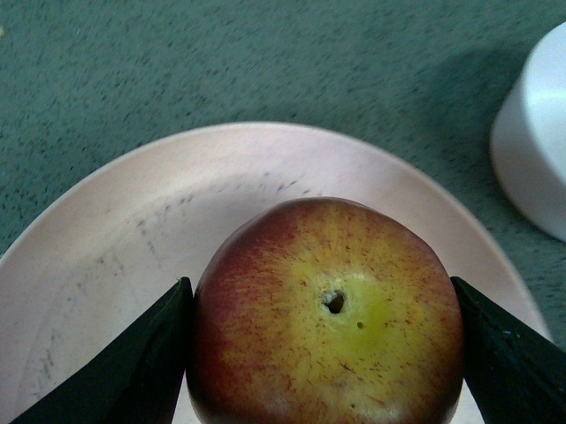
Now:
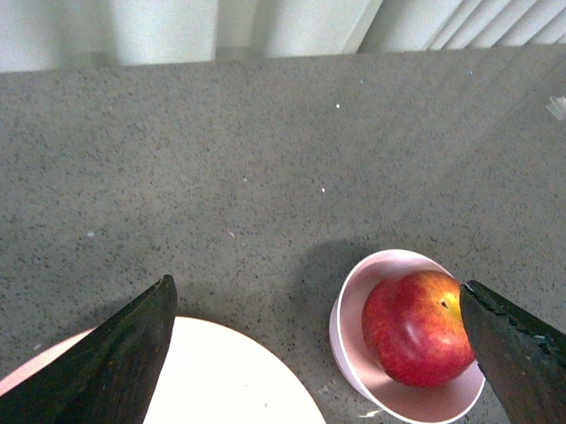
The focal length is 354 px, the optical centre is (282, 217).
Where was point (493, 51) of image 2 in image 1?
out of view
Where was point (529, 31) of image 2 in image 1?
out of view
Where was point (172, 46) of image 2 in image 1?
out of view
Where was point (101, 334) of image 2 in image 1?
on the gripper
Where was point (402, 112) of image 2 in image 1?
out of view
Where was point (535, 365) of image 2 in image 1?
on the gripper
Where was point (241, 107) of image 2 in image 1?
out of view
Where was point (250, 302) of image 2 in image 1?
[349, 121]
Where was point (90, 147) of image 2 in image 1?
out of view
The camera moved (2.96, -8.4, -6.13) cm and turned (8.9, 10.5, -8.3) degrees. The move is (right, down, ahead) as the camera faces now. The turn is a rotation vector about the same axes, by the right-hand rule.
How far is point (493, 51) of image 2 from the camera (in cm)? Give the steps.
Same point in image 1: out of view, so can't triangulate
Depth ≈ 56.9 cm
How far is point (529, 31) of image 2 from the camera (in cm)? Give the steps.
Same point in image 1: out of view, so can't triangulate
Depth ≈ 58.7 cm
